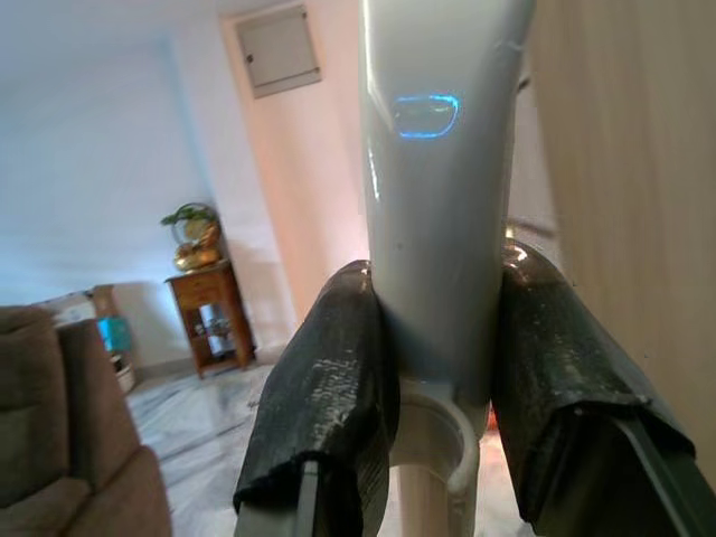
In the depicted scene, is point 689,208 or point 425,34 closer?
point 425,34

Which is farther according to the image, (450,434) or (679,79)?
(679,79)

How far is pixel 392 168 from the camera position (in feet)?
0.215

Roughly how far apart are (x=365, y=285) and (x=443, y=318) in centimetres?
1.4

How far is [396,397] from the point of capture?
72 millimetres

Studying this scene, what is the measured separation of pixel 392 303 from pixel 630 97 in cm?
98.5

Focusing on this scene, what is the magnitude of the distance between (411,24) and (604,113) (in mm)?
954

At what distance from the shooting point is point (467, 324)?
0.070m

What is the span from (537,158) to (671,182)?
256mm

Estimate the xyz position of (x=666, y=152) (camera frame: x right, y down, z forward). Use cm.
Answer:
(57.9, -21.2, 86.8)

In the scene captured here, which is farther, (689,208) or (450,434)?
(689,208)

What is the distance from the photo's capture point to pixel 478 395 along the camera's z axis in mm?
73

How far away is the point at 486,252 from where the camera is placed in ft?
0.221

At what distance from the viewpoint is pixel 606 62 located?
850 millimetres

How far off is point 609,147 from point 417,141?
95.8cm

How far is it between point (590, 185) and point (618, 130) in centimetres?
11.2

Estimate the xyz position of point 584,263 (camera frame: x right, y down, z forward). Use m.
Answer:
(0.449, 0.000, 0.920)

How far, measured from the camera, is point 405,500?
0.274 feet

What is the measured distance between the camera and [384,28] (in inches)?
2.58

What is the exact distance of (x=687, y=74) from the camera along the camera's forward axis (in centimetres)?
84.2

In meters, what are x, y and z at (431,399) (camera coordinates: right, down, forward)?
(0.011, 0.022, 0.072)
